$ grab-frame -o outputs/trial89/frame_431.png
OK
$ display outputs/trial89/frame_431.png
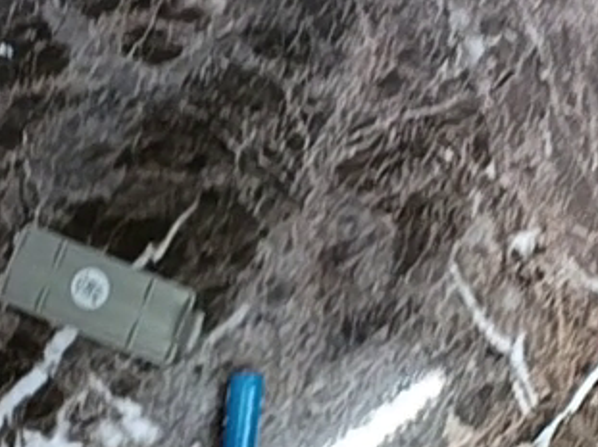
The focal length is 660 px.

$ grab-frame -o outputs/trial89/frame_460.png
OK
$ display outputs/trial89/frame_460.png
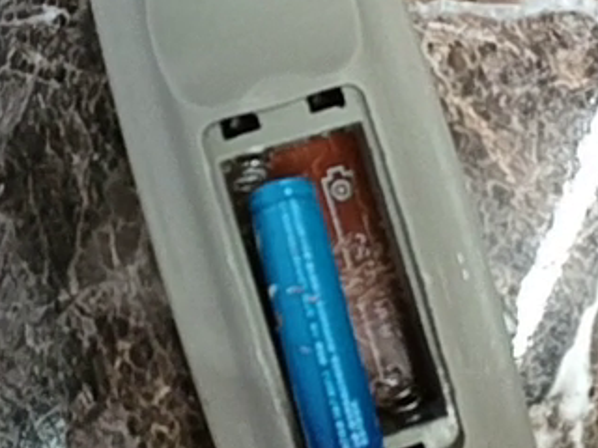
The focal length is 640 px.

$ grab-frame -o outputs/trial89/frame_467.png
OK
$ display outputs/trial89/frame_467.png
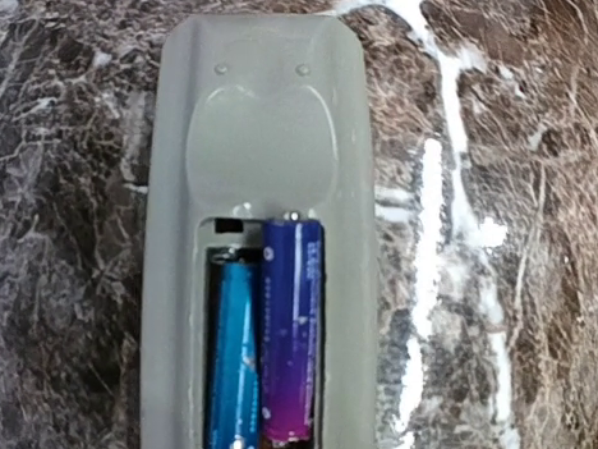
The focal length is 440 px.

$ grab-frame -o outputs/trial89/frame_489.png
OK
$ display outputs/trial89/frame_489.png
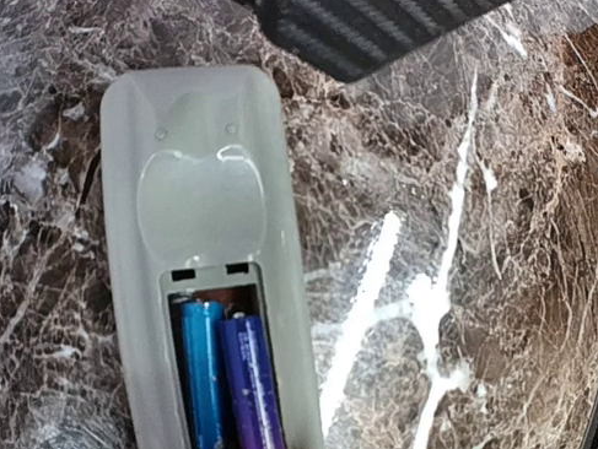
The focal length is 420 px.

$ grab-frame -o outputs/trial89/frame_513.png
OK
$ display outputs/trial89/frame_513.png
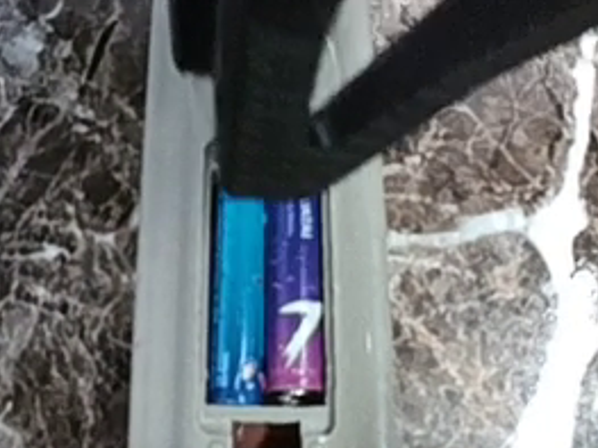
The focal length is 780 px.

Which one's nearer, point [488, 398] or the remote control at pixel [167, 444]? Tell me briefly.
Looks like the remote control at pixel [167, 444].
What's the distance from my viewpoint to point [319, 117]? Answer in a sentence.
The camera is 11.1 cm from point [319, 117].
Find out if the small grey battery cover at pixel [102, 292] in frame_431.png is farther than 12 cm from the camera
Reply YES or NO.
YES
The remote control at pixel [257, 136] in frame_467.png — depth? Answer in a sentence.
It's about 8.7 cm away.
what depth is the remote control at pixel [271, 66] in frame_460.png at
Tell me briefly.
About 9.0 cm.
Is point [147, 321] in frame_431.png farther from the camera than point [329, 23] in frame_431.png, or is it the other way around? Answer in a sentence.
The farther one is point [329, 23] in frame_431.png.
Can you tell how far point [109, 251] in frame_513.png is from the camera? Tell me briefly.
About 16.3 cm.
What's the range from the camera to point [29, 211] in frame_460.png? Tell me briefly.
Depth: 11.1 cm.
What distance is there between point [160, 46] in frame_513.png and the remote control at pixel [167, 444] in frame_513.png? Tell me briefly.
About 8.3 cm apart.
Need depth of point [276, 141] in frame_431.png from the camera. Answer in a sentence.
I'd estimate 21.8 cm.
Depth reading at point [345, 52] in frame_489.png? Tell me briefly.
Estimated at 4.7 cm.
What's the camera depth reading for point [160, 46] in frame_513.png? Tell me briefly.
16.2 cm, roughly.
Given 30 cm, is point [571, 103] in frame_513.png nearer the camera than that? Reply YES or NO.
YES
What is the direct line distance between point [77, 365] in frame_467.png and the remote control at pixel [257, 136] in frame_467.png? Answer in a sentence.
My estimate is 6.9 cm.
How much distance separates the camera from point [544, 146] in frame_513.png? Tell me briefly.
Looks like 18.2 cm.
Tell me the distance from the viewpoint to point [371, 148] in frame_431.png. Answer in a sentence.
Point [371, 148] in frame_431.png sits about 23.3 cm away.
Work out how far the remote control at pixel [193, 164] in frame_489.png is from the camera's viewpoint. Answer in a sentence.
It's roughly 9.6 cm from the lens.
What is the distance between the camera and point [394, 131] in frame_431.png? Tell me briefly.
23.8 cm from the camera.
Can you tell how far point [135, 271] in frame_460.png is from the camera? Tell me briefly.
Around 11.1 cm.
